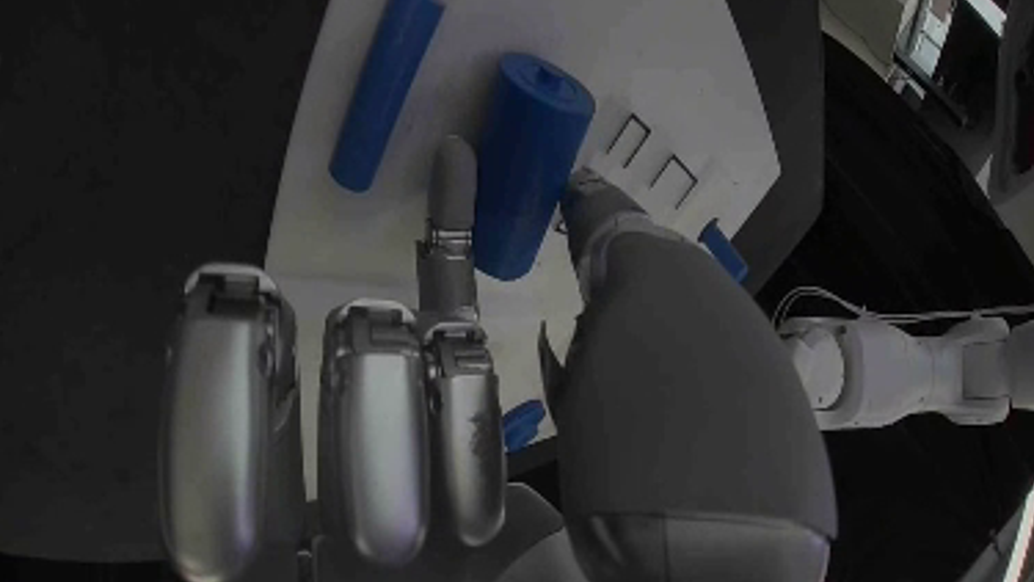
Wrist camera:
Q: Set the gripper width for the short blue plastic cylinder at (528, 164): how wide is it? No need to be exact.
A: 3 cm.
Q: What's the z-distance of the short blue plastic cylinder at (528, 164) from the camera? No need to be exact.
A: 11 cm.
